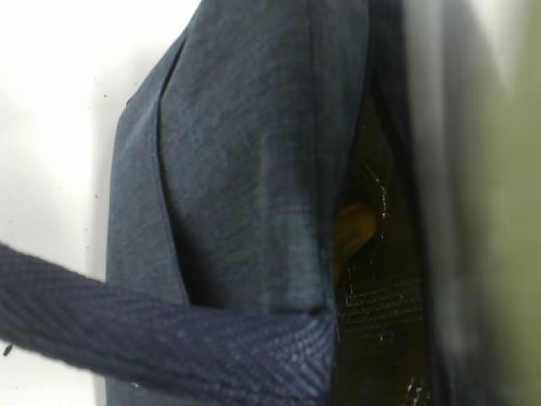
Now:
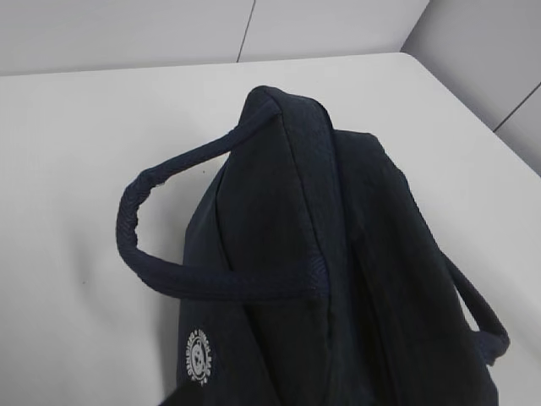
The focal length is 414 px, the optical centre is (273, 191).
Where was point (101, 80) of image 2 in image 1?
out of view
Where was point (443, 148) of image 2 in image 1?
out of view
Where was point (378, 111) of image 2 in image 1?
out of view
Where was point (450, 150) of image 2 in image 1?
out of view
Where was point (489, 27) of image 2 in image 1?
out of view
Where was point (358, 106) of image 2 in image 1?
out of view
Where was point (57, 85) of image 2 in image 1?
out of view
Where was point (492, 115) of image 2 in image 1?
out of view
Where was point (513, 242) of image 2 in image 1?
out of view
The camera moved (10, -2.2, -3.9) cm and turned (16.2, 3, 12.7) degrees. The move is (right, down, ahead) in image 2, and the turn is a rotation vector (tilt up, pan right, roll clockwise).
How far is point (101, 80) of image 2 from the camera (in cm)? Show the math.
In image 1: out of view, so can't triangulate
Estimated depth ≈ 37.2 cm
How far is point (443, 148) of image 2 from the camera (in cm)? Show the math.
In image 1: out of view, so can't triangulate
Estimated depth ≈ 48.2 cm
